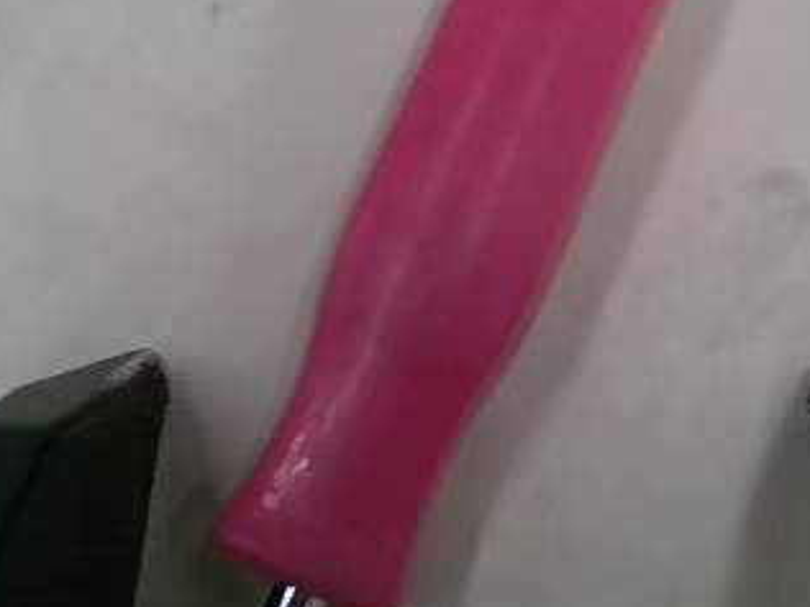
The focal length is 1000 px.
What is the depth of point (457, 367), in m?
0.089
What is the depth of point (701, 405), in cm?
10.0
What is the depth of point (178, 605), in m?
0.097
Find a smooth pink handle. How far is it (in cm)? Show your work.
Pixel: (472, 198)
Edge pixels: (386, 141), (570, 226)
Size in the image = √((570 - 386)² + (226 - 141)²) = 203 px
True size ≈ 1.9 cm
Depth = focal length × true size / size in the image = 1000 × 1.9 / 203 = 9.4 cm
